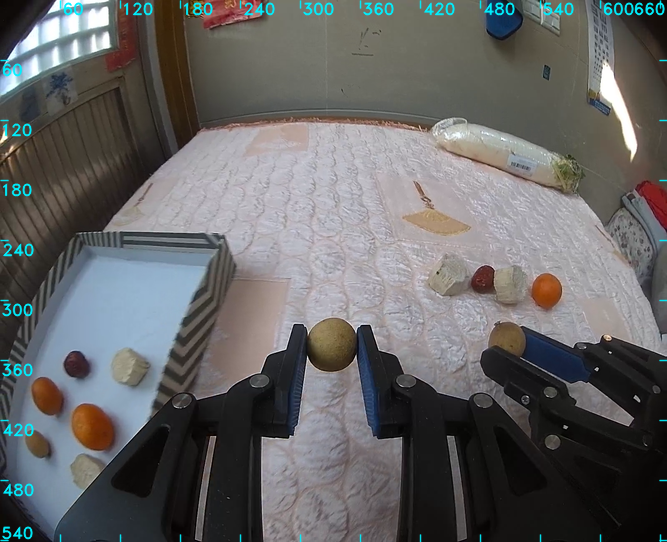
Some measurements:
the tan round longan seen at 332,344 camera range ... 106mm.
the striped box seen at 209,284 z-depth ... 154mm.
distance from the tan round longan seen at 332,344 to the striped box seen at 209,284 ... 96mm.
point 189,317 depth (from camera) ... 131mm.
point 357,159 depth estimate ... 336mm.
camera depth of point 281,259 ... 209mm.
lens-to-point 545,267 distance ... 206mm.
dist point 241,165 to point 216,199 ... 87mm.
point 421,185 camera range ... 294mm.
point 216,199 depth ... 273mm.
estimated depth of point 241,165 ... 329mm.
